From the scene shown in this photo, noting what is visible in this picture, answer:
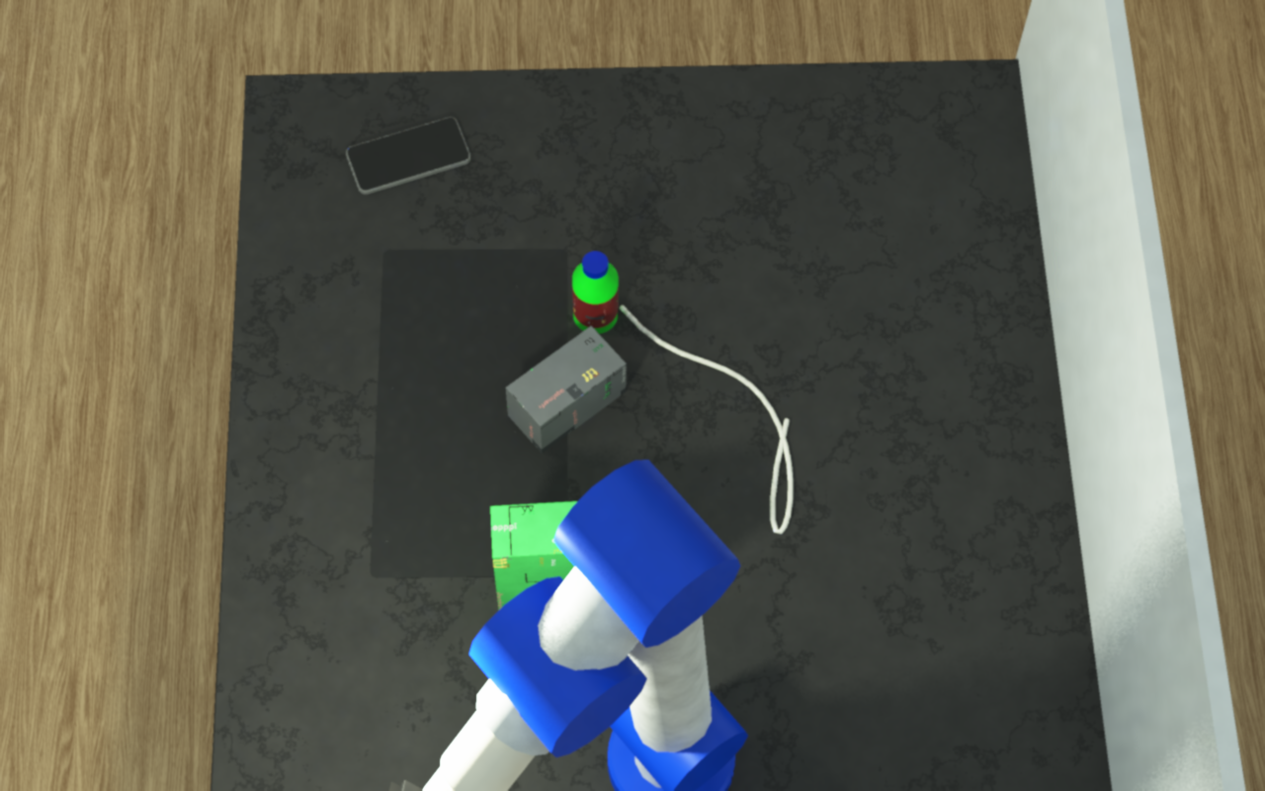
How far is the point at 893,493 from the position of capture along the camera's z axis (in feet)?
8.786

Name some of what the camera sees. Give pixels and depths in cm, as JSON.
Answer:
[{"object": "box", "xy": [566, 389], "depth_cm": 264.8}]

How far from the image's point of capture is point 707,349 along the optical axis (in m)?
2.759

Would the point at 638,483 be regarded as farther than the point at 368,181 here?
No

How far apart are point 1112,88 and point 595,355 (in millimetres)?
658

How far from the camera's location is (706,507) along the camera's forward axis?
2.667 meters

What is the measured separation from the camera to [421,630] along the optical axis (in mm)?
2597

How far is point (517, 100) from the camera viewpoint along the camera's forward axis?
9.553 feet

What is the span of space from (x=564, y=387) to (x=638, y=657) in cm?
65.1

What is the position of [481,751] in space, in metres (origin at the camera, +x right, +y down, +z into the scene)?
(-0.131, 0.310, 2.006)

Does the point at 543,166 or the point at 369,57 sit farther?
the point at 369,57

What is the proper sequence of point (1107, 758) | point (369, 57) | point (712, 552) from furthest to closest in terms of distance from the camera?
point (369, 57) > point (1107, 758) > point (712, 552)

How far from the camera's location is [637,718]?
7.493 feet

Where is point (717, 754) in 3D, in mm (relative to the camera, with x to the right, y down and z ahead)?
(88, 371, 2380)

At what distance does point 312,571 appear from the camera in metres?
2.627

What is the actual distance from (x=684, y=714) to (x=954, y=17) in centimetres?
188.5

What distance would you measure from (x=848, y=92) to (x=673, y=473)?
0.577m

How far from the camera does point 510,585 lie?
8.174ft
